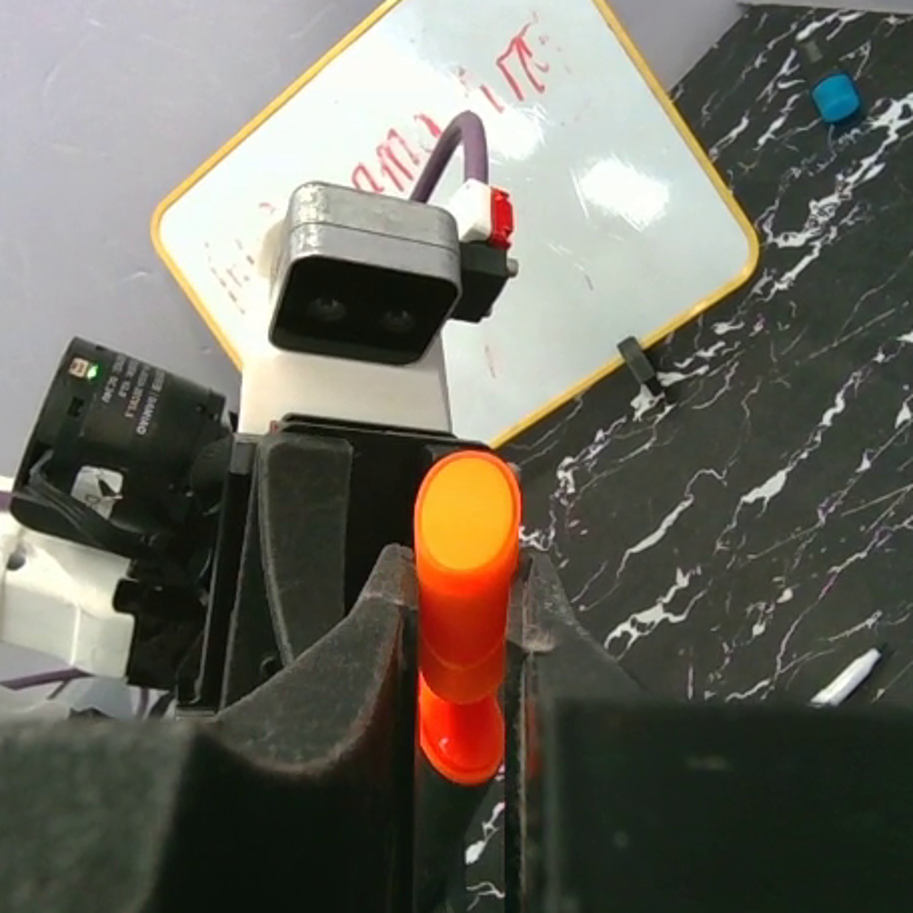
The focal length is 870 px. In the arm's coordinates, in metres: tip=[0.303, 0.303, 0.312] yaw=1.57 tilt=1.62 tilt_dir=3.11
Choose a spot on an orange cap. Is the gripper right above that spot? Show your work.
Orange cap: pixel (467, 493)
Where the gripper would land: below the image
Gap right in the image ≈ 0.014 m
Gap up in the image ≈ -0.005 m (as if seen from straight overhead; perspective puts the point's pixel above the landing spot)
Image right, in the arm's axes = (cos(yaw), sin(yaw)) = (cos(1.57), sin(1.57)) = (0.001, 1.000)
Image up, in the arm's axes = (-sin(yaw), cos(yaw)) = (-1.000, 0.001)
Move = gap right · image right + gap up · image up = 0.014 · (0.001, 1.000) + (-0.005) · (-1.000, 0.001) = (0.005, 0.014) m
New position = tip + move = (0.303, 0.303) + (0.005, 0.014) = (0.308, 0.317) m
Distance to move = √(0.005² + 0.014²) = 0.015 m
Lined up (within 0.02 m)? 0.015 < 0.02, so yes
